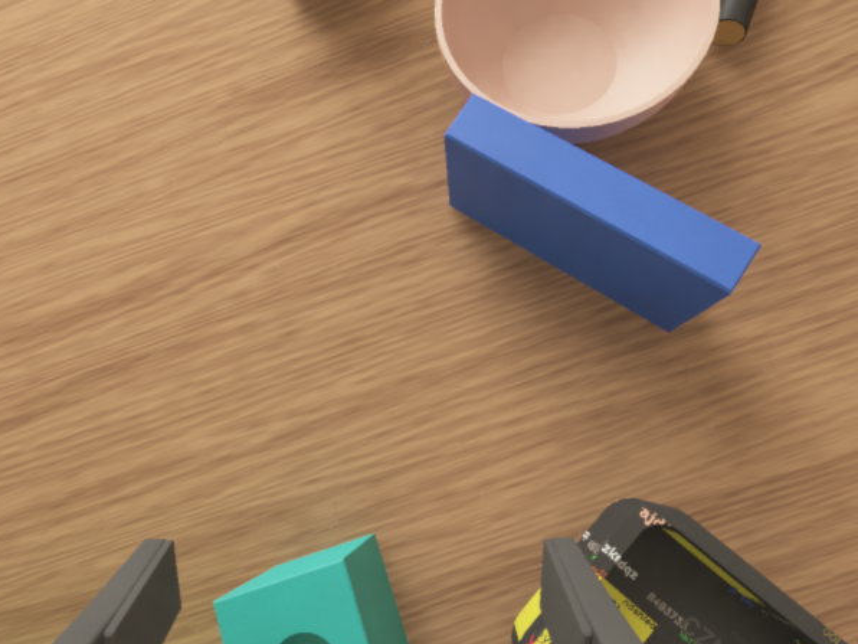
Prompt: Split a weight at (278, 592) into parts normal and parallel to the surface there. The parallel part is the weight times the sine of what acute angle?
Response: Roughly 0 degrees.

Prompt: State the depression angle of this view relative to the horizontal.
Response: Roughly 76 degrees.

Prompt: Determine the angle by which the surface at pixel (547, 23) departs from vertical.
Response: Roughly 89 degrees.

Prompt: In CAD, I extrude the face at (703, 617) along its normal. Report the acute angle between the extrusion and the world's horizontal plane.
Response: Roughly 90 degrees.

